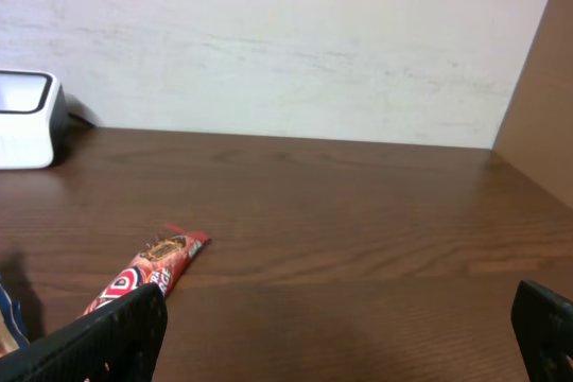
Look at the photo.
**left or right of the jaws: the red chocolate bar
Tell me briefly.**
Left, that's it.

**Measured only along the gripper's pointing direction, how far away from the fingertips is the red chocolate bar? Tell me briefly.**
0.158 meters more.

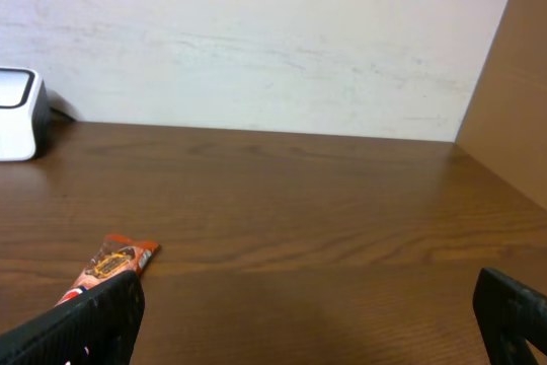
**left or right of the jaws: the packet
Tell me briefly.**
Left, that's it.

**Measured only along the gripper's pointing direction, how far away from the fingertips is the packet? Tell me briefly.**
0.173 meters more.

